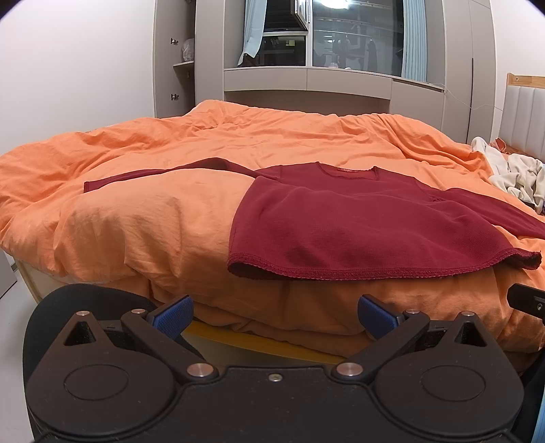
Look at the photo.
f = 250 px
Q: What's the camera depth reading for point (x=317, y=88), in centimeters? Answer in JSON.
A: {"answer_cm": 177.2}
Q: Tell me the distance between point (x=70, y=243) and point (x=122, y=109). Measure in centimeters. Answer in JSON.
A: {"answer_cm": 177.3}
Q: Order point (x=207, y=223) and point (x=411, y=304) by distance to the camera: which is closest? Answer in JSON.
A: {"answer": "point (x=411, y=304)"}
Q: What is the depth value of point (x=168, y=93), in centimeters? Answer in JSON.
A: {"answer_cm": 194.3}
